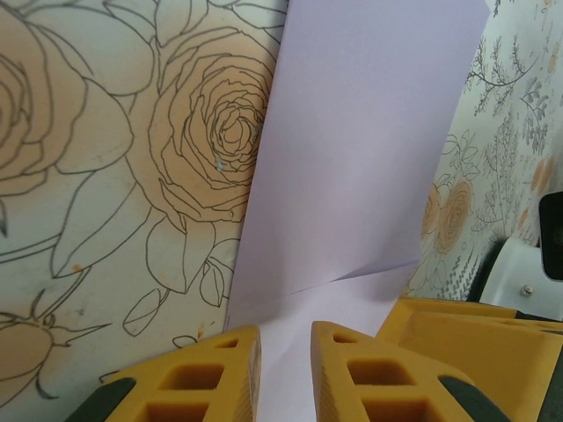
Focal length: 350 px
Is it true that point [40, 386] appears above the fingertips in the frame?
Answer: no
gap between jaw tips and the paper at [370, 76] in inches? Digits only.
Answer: 3.0
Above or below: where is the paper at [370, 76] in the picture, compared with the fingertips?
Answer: above
